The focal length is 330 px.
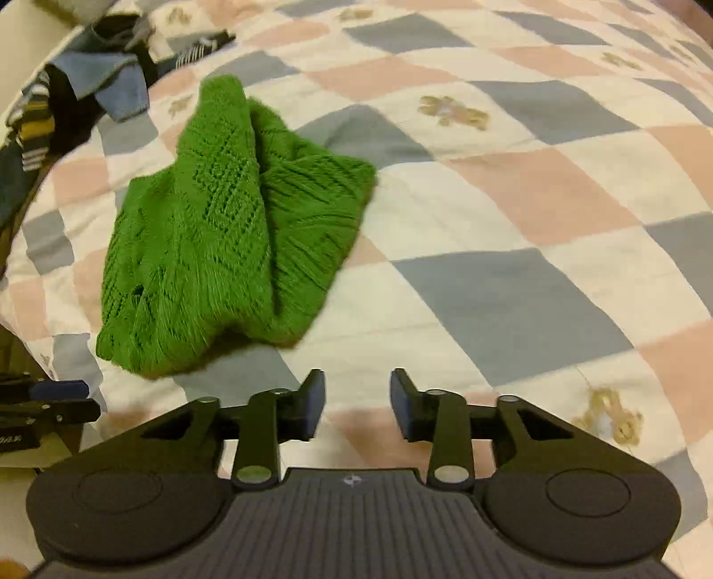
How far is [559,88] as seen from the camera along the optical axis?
12.15 inches

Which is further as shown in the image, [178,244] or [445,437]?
[178,244]

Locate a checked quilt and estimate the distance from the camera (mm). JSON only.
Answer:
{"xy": [513, 187], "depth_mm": 294}

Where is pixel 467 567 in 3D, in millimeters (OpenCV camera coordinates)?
(16, 38, 34)

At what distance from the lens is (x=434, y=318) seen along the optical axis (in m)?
0.264

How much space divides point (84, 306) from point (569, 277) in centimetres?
58.6

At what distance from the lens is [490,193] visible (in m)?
0.297

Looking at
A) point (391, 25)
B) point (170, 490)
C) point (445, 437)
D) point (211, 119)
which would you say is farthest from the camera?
point (391, 25)

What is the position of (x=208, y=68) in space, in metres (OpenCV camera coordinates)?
(-0.281, -0.444, 0.469)

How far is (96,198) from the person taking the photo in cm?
40.9

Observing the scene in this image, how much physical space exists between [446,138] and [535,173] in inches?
4.06

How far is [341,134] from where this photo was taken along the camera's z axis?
1.159 feet

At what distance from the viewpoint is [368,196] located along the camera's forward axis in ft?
1.001

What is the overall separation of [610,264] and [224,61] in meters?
0.674

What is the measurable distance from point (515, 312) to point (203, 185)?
28.2cm

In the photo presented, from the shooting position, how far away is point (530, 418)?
8.0 cm

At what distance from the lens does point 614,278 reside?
24.0 centimetres

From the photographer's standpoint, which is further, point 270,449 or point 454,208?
point 454,208
